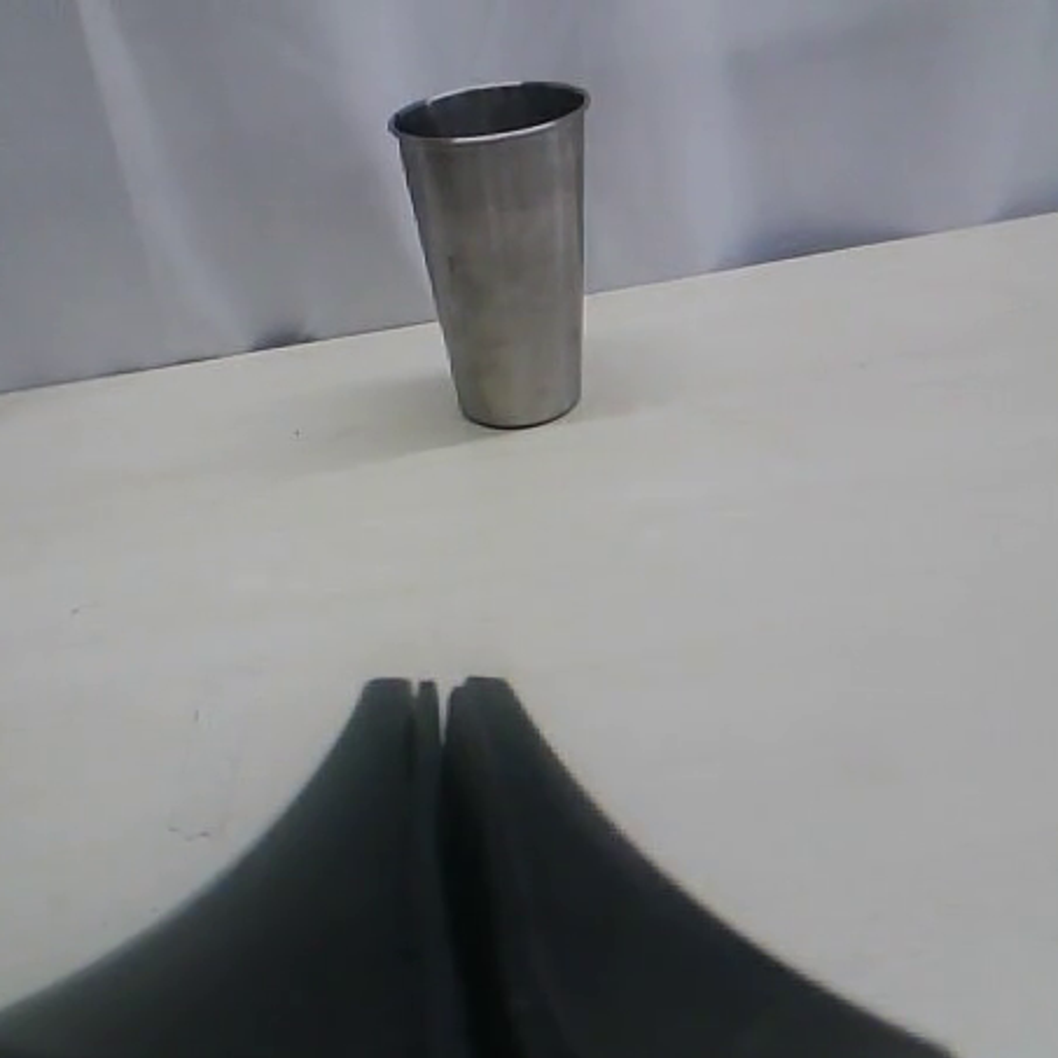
To grasp the metal cup at (505, 255), the gripper must open about 2.9 inches.
In the real scene, the white cloth at (131, 162) and the metal cup at (505, 255) are separated by 9.3 inches, point to point.
The overall length of the metal cup at (505, 255) works out to 6.4 inches.
Measured from the camera, the closer of the metal cup at (505, 255) and the white cloth at (131, 162) is the metal cup.
